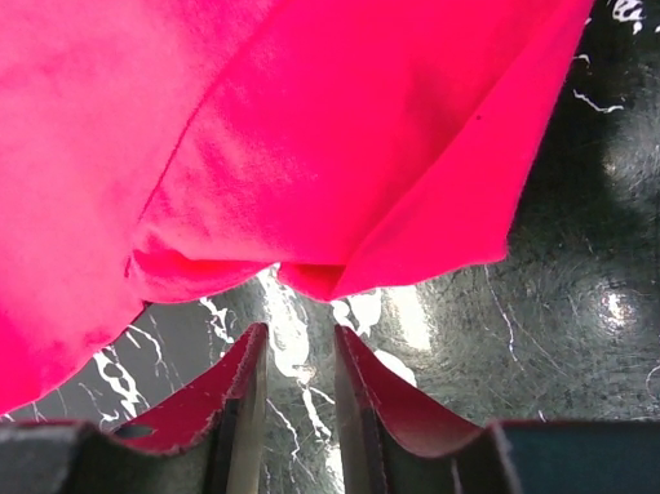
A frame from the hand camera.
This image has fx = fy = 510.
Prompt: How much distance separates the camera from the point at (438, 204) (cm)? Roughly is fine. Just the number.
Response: 14

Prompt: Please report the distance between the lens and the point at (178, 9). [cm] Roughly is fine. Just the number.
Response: 16

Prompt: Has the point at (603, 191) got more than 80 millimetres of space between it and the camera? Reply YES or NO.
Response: YES

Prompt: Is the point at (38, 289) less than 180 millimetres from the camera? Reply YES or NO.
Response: NO

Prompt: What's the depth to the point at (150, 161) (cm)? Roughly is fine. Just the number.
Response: 19

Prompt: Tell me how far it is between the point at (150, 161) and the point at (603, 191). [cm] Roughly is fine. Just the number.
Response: 15

